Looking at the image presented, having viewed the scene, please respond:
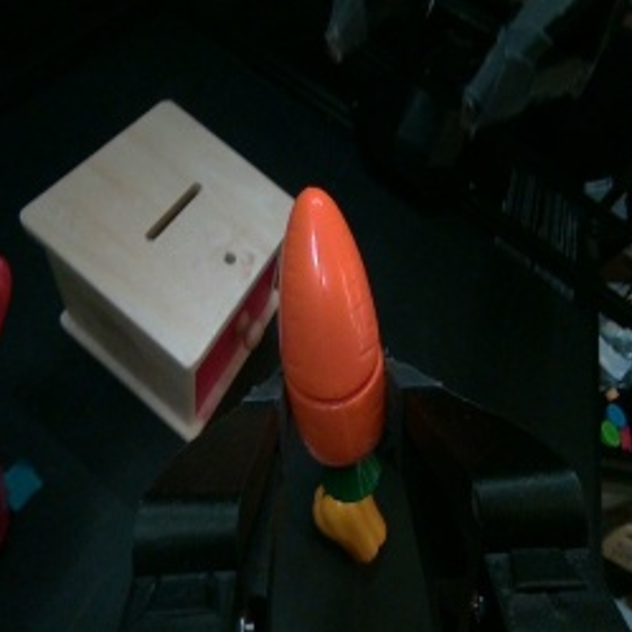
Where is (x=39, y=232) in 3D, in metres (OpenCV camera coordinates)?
(-0.225, -0.051, 0.322)

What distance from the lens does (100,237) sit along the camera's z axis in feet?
1.099

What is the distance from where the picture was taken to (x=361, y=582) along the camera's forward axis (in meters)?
0.338

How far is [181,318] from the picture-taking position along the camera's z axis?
12.60 inches

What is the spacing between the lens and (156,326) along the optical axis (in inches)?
12.32

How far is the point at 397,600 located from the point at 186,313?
25.6 centimetres

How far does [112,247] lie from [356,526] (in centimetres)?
26.5

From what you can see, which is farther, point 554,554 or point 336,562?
point 336,562

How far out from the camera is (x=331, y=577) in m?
0.333

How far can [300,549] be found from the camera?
0.335 meters

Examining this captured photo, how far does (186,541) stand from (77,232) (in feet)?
1.071

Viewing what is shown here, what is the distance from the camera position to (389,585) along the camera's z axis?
34.3cm

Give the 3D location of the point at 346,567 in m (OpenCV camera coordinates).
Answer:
(0.026, 0.163, 0.341)

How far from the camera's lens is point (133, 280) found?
32.6 cm

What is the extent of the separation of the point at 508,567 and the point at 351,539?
10.47 inches

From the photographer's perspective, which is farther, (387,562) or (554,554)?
(387,562)
